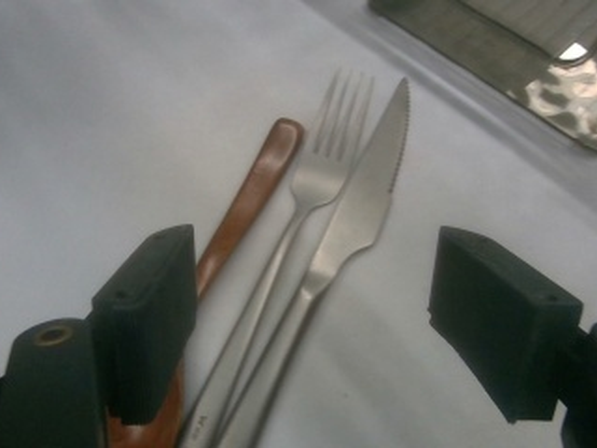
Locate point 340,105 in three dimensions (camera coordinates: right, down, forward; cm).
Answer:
(2.1, -6.0, 20.7)

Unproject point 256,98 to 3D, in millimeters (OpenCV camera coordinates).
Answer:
(-22, -65, 209)

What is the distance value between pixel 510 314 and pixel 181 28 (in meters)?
0.23

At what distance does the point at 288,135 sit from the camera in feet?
0.62

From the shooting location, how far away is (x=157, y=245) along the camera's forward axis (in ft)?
0.29

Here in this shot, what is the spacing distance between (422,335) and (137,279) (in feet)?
0.39

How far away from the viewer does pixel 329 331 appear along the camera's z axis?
6.27 inches

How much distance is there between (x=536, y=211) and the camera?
0.18 meters

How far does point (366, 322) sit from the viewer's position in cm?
16.1

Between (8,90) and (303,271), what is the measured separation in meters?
0.19

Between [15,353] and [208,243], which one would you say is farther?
[208,243]

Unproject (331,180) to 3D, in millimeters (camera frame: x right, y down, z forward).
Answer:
(15, -20, 188)

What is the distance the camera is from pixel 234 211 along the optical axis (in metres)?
0.17

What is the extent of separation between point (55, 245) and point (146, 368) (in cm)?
13.5

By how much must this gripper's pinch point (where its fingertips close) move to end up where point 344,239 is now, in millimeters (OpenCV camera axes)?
(16, 0, 61)

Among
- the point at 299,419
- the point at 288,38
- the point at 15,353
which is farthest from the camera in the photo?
the point at 288,38

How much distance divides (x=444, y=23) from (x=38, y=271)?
0.731 feet

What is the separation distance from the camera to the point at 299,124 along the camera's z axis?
0.635ft

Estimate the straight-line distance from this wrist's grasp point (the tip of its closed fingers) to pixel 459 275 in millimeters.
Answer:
39

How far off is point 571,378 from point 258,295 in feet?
0.36

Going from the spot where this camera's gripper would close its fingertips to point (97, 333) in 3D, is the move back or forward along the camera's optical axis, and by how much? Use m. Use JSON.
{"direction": "back", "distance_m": 0.047}

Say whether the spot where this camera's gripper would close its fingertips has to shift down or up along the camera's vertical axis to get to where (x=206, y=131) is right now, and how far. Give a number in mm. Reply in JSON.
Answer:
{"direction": "up", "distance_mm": 53}

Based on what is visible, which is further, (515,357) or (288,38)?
(288,38)

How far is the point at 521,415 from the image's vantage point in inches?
2.93

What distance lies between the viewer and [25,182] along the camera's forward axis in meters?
0.19

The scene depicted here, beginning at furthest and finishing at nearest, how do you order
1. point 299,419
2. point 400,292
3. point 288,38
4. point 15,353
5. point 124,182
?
point 288,38, point 124,182, point 400,292, point 299,419, point 15,353

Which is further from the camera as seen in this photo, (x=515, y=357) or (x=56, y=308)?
(x=56, y=308)
